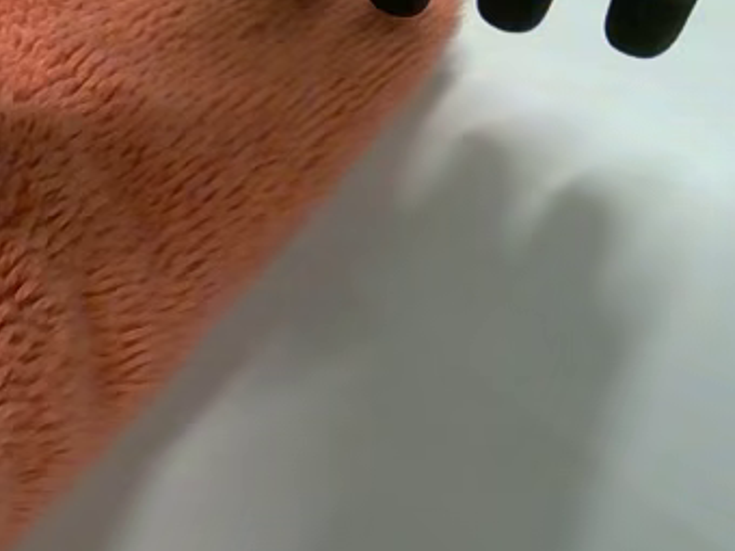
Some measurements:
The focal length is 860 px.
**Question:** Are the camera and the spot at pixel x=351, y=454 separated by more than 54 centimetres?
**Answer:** no

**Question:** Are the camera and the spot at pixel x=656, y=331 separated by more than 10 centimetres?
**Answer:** yes

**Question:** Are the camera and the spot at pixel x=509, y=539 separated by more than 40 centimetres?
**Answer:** no

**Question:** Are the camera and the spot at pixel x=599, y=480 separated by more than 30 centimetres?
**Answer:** no

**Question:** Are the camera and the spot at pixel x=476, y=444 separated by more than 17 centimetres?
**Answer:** yes

